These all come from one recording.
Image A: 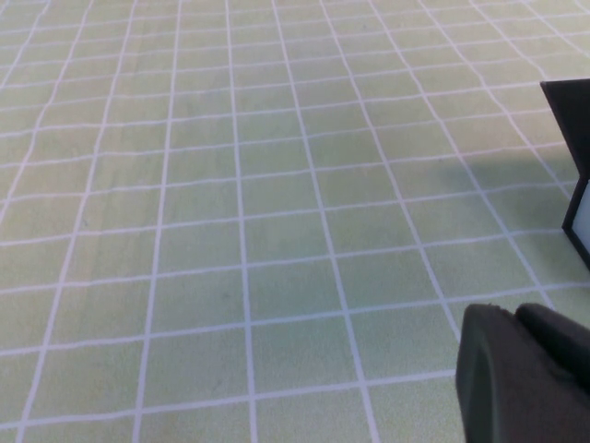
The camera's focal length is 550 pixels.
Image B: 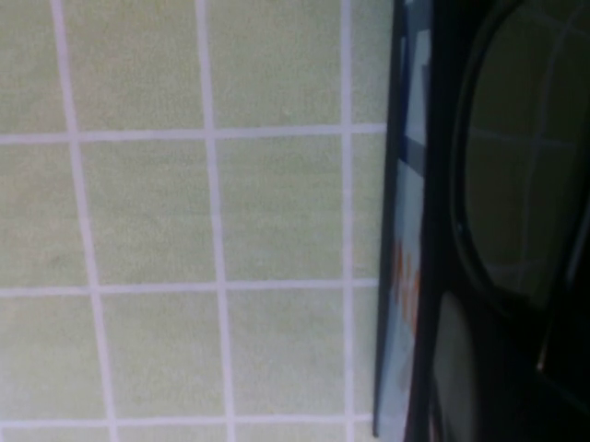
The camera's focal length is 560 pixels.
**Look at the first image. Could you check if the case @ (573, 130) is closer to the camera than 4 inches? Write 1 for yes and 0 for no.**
0

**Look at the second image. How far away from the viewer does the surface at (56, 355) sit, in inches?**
Relative to the camera, the surface at (56, 355) sits at a depth of 7.2 inches.

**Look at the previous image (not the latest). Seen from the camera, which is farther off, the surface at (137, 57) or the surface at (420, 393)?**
Depth comparison of the surface at (137, 57) and the surface at (420, 393): the farther is the surface at (137, 57).

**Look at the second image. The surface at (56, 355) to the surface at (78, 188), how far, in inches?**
The segment joining the surface at (56, 355) and the surface at (78, 188) has a length of 2.2 inches.

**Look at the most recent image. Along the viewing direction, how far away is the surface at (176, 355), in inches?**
The surface at (176, 355) has a depth from the camera of 7.1 inches.

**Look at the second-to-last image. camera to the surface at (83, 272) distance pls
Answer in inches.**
The surface at (83, 272) lies at roughly 11.9 inches from the camera.

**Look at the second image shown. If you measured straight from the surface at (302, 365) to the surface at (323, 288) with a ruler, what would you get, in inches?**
Taking depth into account, the surface at (302, 365) and the surface at (323, 288) are 1.1 inches apart.

